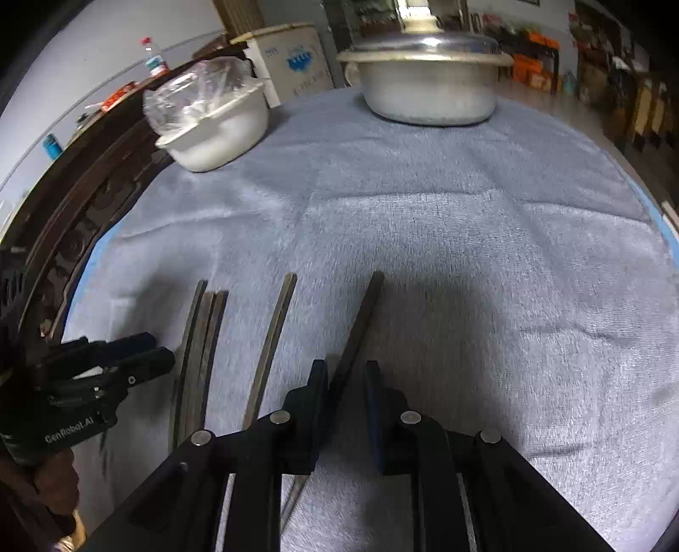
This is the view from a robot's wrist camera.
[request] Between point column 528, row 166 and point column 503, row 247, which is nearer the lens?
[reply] Point column 503, row 247, by the look of it.
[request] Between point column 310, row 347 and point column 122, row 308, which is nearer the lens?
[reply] Point column 310, row 347, by the look of it.
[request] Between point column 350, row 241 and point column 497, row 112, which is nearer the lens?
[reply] Point column 350, row 241, by the look of it.
